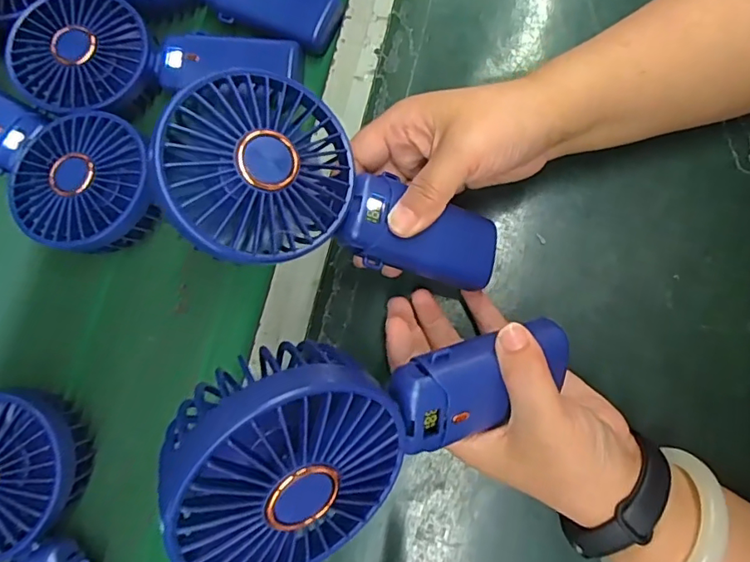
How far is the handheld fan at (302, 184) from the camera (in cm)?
27.5
